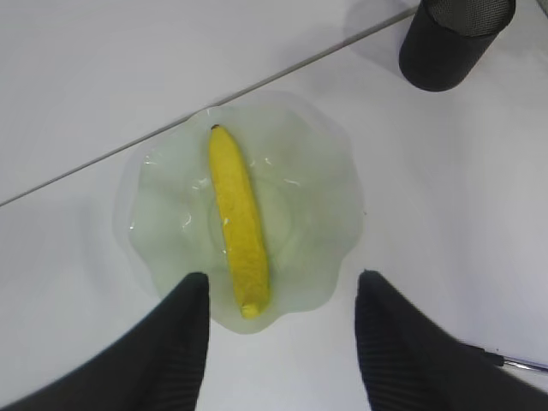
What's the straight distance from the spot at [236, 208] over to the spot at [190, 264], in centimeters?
7.3
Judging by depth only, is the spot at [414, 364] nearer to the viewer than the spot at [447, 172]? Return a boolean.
true
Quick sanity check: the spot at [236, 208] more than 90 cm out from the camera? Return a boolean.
false
